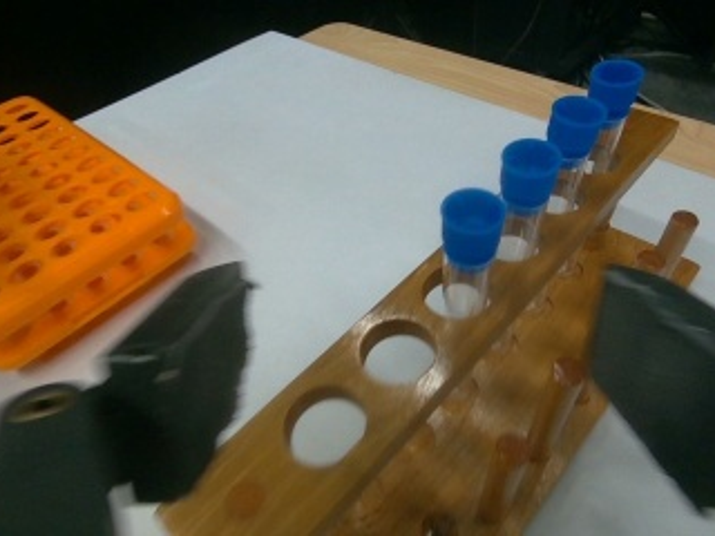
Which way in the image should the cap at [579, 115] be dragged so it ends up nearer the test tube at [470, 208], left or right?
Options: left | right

left

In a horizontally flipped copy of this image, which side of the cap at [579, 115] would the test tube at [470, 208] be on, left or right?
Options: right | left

right

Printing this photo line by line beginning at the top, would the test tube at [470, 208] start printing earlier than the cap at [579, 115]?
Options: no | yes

no

